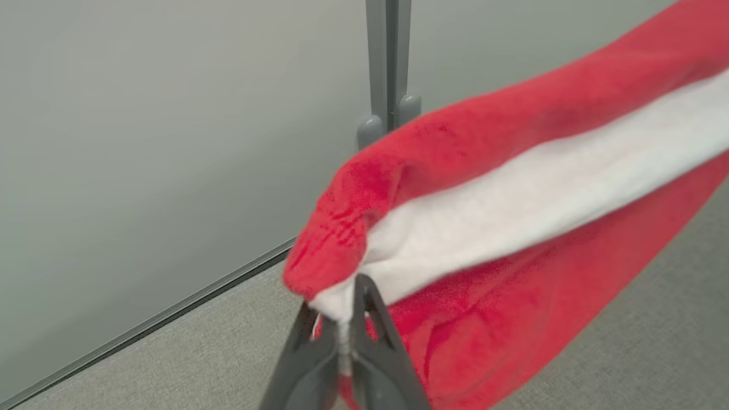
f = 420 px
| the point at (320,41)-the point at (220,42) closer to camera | the point at (220,42) |
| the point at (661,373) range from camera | 23.9 cm |
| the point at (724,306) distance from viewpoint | 26.7 cm |
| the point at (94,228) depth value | 45.4 cm |
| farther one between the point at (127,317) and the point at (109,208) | the point at (127,317) |
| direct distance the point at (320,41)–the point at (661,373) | 44.8 cm |
